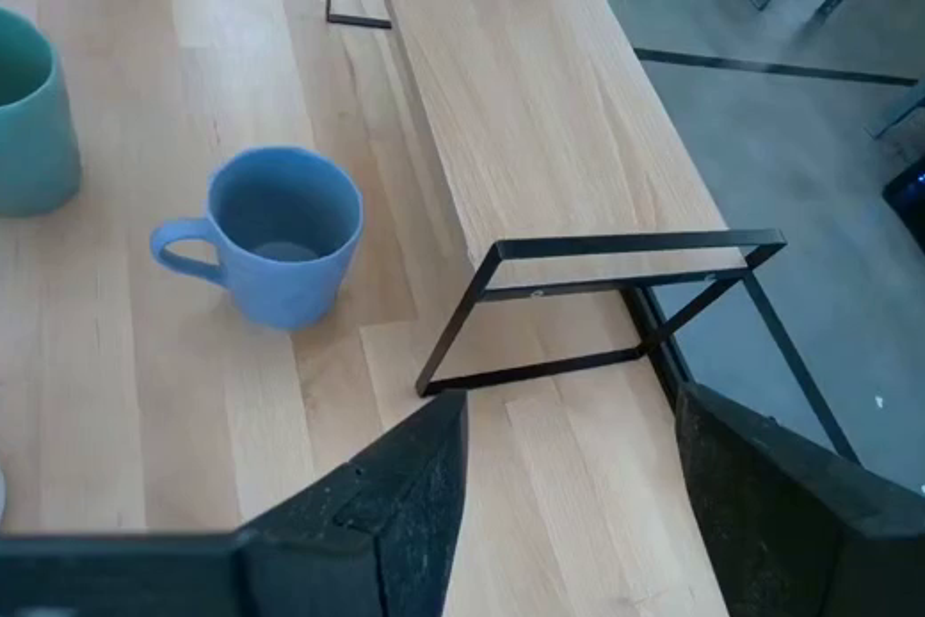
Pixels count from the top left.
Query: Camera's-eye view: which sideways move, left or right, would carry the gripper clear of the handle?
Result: Right.
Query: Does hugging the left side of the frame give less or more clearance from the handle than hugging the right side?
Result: Less.
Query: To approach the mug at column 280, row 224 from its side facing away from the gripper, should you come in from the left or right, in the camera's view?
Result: Left.
